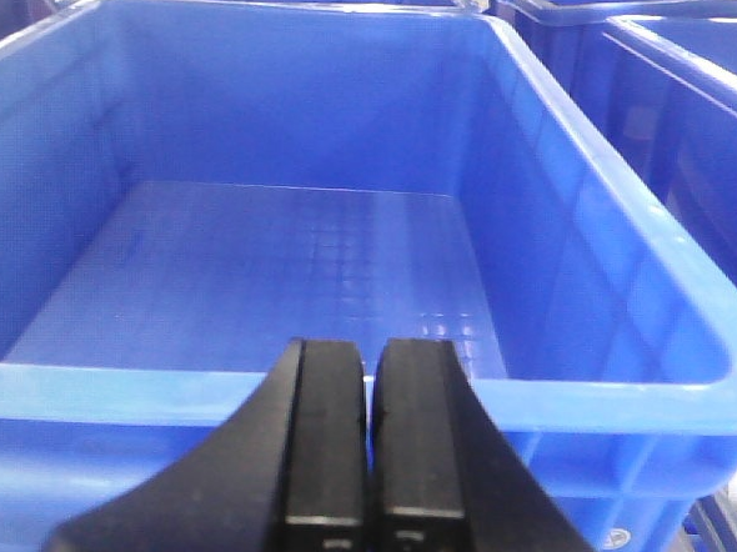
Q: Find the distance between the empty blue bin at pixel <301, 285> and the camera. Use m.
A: Close to 0.433m.
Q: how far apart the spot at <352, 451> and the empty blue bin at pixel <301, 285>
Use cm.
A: About 34.8cm.
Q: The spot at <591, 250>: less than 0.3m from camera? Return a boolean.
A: True
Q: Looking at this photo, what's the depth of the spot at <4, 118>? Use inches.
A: Close to 13.1in.
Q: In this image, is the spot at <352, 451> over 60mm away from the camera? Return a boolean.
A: True
